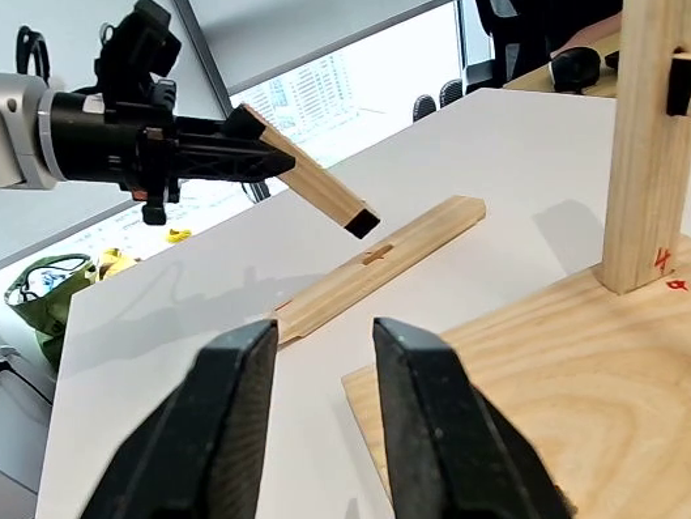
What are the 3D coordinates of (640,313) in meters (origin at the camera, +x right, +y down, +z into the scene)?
(0.162, 0.030, 0.225)

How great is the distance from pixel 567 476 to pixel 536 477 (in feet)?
0.463

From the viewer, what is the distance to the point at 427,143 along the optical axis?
579mm

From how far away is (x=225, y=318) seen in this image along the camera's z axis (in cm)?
38.0

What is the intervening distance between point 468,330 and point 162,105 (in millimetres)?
226

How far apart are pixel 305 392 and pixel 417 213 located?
23.8 cm

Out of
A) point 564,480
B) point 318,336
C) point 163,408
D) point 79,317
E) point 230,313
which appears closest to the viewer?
point 163,408

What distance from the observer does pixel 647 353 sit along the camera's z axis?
8.03 inches

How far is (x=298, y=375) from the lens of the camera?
0.289 metres

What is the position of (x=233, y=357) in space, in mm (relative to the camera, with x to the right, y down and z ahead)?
(-21, 18, 70)

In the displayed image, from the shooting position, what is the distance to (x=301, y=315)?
32.0cm

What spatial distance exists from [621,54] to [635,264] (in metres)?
0.108

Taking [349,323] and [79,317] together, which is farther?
[79,317]

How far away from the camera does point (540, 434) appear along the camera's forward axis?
18.3 centimetres

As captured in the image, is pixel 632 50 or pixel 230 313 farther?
pixel 230 313

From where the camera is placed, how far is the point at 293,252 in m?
0.445

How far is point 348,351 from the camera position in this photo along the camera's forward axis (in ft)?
0.973
